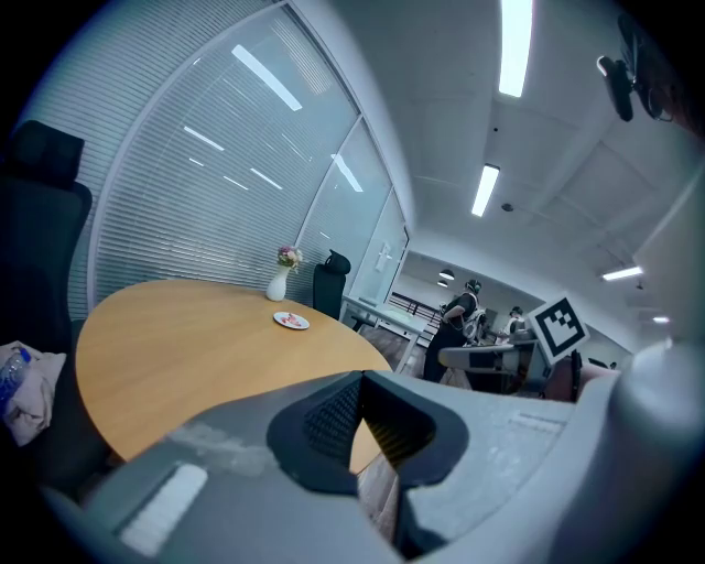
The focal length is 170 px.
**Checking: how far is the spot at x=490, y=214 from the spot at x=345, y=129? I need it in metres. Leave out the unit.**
3.71

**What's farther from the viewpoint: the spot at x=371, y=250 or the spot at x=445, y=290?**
spot at x=445, y=290

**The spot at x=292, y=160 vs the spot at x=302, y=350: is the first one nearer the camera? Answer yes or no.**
no

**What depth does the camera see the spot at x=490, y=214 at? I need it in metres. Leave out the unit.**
3.00

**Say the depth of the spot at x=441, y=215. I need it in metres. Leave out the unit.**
3.66

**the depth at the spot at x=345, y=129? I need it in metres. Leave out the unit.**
1.09

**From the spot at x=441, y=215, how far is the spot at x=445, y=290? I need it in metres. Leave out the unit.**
1.94

